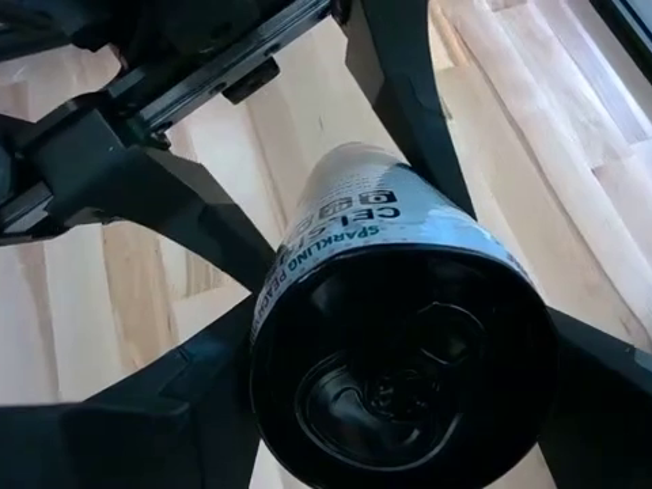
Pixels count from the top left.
* **camera depth of pixel (387, 193):** 9 cm.
* **depth at pixel (385, 136):** 37 cm.
* **front-most of pixel (76, 241), pixel (568, 338):** Pixel (568, 338).
* **pixel (4, 68) range from camera:** 43 cm.
* **distance from camera to pixel (565, 211):** 34 cm.
* **distance camera to pixel (410, 87):** 12 cm.
